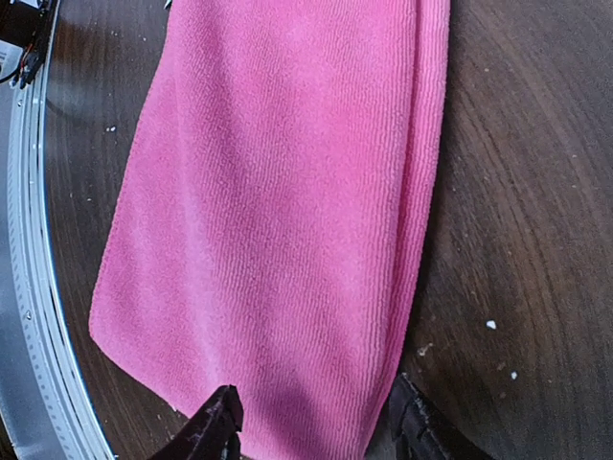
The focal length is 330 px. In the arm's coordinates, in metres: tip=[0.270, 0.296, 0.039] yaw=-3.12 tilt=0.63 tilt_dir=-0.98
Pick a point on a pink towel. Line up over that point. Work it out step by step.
Pink towel: pixel (259, 272)
Where the gripper would land: (325, 392)
Gap right in the picture ≈ -0.022 m
Gap up in the picture ≈ 0.041 m
Picture right, in the arm's axes = (cos(yaw), sin(yaw)) = (cos(-3.12), sin(-3.12)) = (-1.000, -0.022)
Picture up, in the arm's axes = (-sin(yaw), cos(yaw)) = (0.022, -1.000)
Move = gap right * picture right + gap up * picture up = -0.022 * (-1.000, -0.022) + 0.041 * (0.022, -1.000) = (0.023, -0.041) m
Target = tip + move = (0.270, 0.296) + (0.023, -0.041) = (0.293, 0.255) m
Length of the move = sqrt(0.023^2 + (-0.041)^2) = 0.047 m
Lined up to begin with (within 0.02 m)? 0.047 >= 0.02, so no
